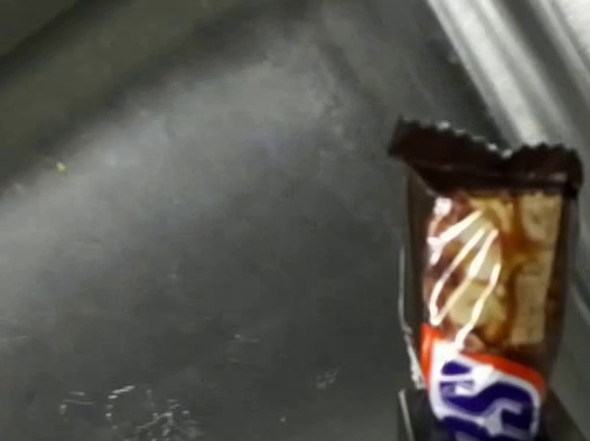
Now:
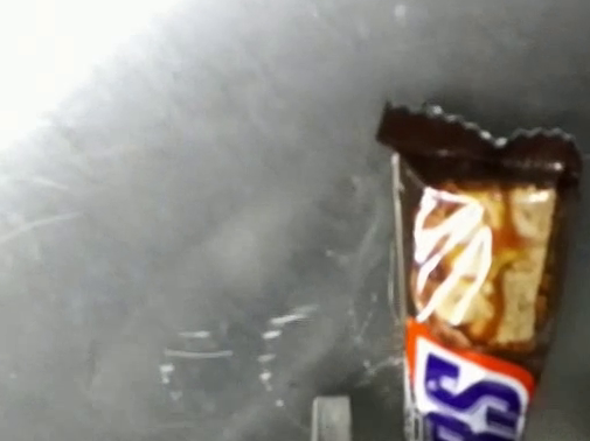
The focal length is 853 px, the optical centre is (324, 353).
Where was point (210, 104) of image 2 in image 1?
[93, 299]
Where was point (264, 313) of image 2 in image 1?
[110, 387]
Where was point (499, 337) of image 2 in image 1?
moved
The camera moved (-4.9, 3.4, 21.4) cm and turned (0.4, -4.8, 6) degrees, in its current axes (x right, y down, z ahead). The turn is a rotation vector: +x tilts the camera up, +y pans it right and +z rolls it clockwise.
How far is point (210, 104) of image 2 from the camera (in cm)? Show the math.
Match in image 1: (93, 299)
Lens distortion: small
With the camera's turn undone = (93, 299) rotated by (-0.4, 4.8, -6) degrees = (164, 326)
Disparity in y = 326 - 104 = 222 px
Pixels from centre = 326 - 353 = -27 px
Depth = (focal length * move down - pixels from centre * move ahead) / disparity = (853 * 3.4 - (-27) * 21.4) / 222 = (2900.2 - (-577.8)) / 222 = 3478 / 222 = 15.7 cm
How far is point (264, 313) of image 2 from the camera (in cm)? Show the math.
Match in image 1: (110, 387)
Lens distortion: small
With the camera's turn undone = (110, 387) rotated by (-0.4, 4.8, -6) degrees = (189, 410)
Disparity in y = 410 - 313 = 97 px
Pixels from centre = 410 - 353 = 57 px
Depth = (focal length * move down - pixels from centre * move ahead) / disparity = (853 * 3.4 - 57 * 21.4) / 97 = (2900.2 - 1219.8) / 97 = 1680.4 / 97 = 17.3 cm
